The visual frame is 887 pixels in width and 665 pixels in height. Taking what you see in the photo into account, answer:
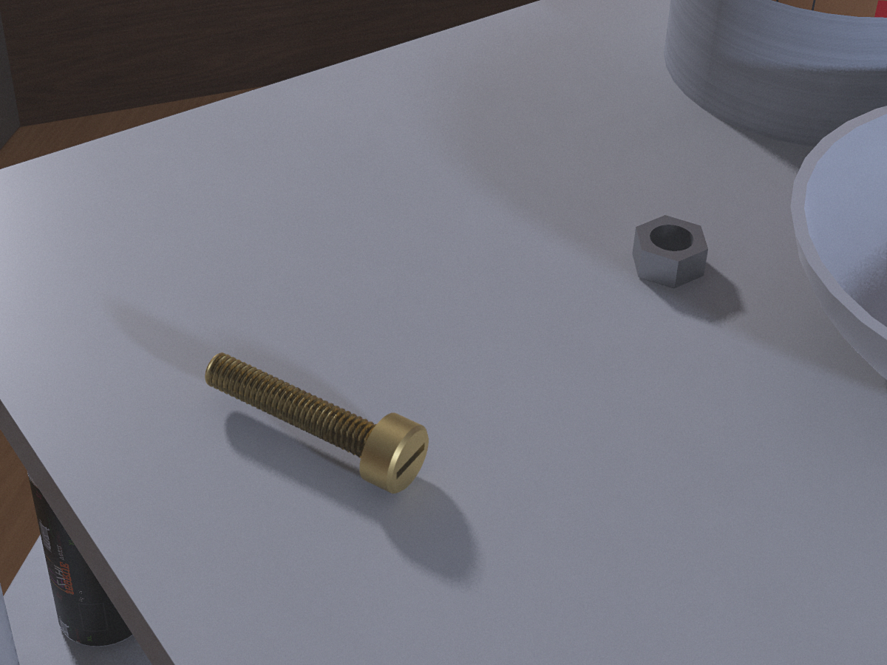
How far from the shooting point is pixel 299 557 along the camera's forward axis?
0.310 meters

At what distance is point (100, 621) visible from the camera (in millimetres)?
900

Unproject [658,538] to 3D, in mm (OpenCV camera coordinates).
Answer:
(43, 41, 316)

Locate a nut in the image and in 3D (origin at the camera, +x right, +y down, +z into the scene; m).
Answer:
(670,251), at (0.054, -0.019, 0.374)

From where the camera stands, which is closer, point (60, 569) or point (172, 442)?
point (172, 442)

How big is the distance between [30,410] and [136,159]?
0.097 m

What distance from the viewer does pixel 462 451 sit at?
13.13 inches

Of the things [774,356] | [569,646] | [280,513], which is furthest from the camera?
[774,356]

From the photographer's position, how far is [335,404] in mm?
344

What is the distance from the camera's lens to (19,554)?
2127 mm

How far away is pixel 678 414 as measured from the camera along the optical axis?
1.128ft

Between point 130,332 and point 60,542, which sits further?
point 60,542

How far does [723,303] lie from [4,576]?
1871 millimetres

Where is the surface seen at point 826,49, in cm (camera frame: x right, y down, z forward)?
(9.9, -7.3, 40.7)

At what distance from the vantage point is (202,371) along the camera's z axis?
35.1 cm

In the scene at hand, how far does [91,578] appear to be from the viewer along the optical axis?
87.6 centimetres

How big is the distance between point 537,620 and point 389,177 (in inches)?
5.86

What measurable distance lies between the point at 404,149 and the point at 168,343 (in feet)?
0.315
